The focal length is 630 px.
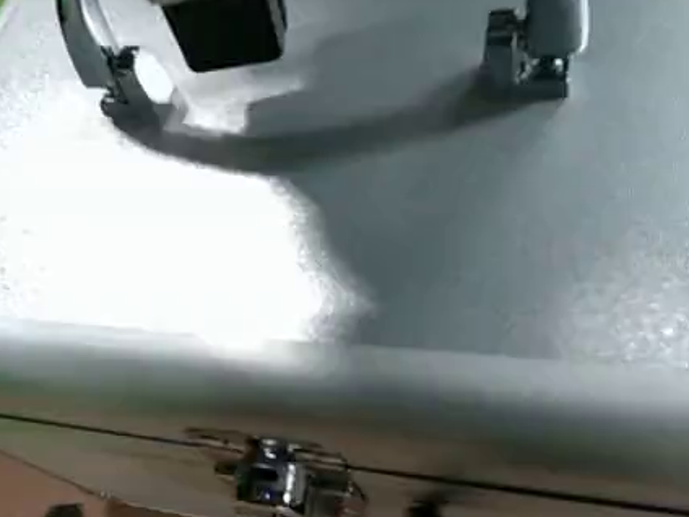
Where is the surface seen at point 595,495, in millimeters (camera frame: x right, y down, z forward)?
(44, 42, 113)

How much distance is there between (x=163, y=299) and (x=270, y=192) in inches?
1.27

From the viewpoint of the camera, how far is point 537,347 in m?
0.107

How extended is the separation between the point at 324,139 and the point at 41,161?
0.074 metres

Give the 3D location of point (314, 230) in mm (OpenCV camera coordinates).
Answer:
(-6, -6, 128)

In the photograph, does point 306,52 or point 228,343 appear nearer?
point 228,343

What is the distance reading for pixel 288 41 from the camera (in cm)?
16.2

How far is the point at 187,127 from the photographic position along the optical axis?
0.151 meters

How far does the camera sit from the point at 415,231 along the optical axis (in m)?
0.124

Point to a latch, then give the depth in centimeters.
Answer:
[288,486], 12.5 centimeters

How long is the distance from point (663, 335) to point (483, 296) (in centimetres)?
2.9

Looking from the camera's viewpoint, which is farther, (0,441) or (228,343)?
(0,441)

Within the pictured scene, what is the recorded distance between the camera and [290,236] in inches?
5.07

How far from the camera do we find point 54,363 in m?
0.127

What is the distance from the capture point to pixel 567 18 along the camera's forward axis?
12.0 cm

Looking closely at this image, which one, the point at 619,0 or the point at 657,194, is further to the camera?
the point at 619,0

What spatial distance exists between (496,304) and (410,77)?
60 mm

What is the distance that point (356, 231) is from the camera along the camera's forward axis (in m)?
0.126
